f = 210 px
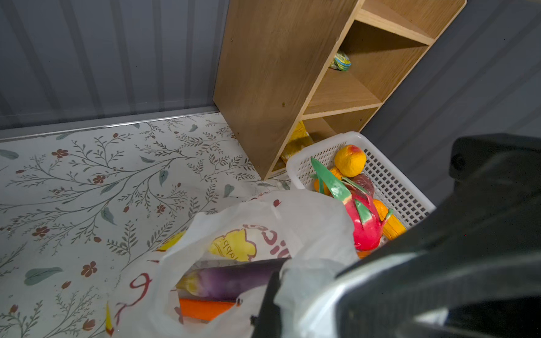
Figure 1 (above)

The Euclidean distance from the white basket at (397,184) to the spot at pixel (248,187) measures 0.336 metres.
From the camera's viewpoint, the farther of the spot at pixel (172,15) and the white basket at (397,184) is the white basket at (397,184).
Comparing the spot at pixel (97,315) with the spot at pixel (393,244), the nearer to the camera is the spot at pixel (393,244).
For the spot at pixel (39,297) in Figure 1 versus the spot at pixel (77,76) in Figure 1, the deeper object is the spot at pixel (77,76) in Figure 1.
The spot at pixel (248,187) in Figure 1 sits 0.436 metres from the camera.
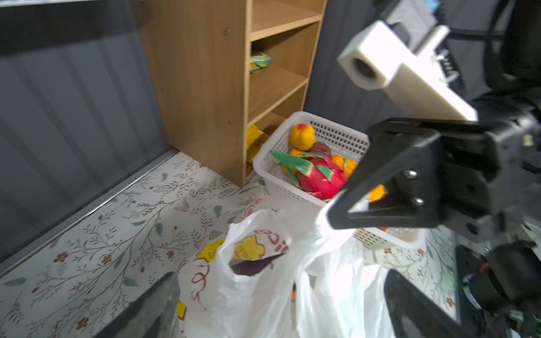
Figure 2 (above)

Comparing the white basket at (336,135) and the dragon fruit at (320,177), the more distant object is the white basket.
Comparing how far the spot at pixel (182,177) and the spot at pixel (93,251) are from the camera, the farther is the spot at pixel (182,177).
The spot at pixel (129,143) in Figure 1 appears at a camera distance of 0.406 metres.
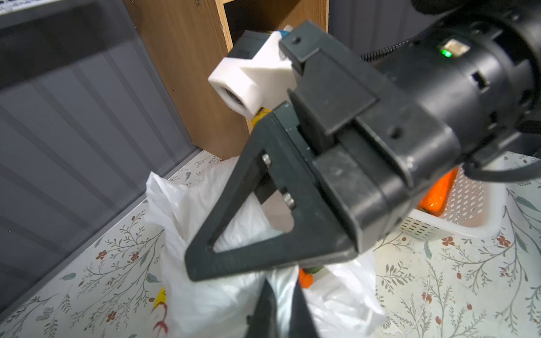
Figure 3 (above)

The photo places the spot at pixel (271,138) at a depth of 0.092 metres.
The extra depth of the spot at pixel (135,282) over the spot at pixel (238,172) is 0.281 metres.
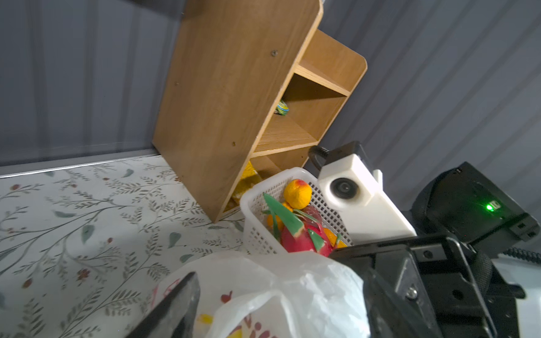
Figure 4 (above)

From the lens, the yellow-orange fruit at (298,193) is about 0.480 metres away.
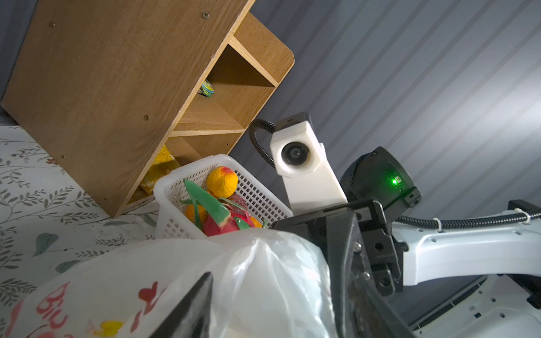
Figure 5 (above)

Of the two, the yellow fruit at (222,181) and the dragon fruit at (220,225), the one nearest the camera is the dragon fruit.
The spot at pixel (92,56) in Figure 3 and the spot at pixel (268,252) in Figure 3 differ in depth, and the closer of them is the spot at pixel (268,252) in Figure 3.
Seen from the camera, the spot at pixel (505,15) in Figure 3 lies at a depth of 0.067 metres.
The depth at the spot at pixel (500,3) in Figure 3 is 0.069 metres.
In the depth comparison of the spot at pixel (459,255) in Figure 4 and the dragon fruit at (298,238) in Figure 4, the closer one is the spot at pixel (459,255) in Figure 4.
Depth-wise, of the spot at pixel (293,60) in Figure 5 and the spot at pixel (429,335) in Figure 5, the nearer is the spot at pixel (429,335) in Figure 5.
